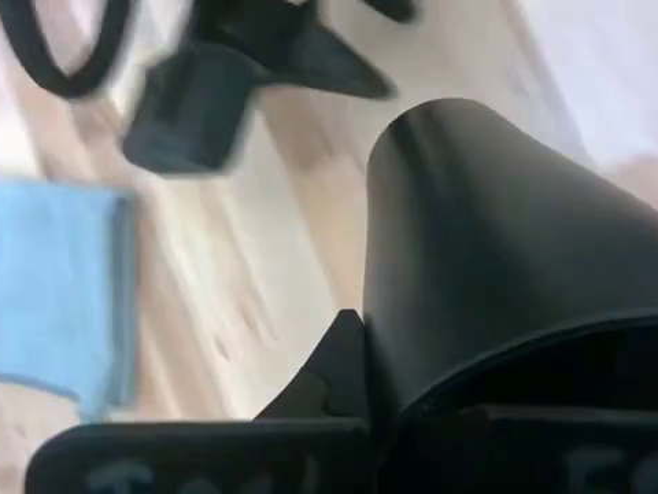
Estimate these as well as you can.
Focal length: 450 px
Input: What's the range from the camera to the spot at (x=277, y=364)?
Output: 0.257 m
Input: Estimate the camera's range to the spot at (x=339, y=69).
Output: 0.174 m
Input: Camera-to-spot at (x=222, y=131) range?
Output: 0.124 m
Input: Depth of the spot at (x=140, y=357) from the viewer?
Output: 0.292 m
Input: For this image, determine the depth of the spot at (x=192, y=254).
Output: 0.270 m
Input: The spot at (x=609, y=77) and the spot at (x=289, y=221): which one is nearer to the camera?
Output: the spot at (x=609, y=77)
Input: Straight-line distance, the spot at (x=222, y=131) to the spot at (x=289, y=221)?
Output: 0.124 m
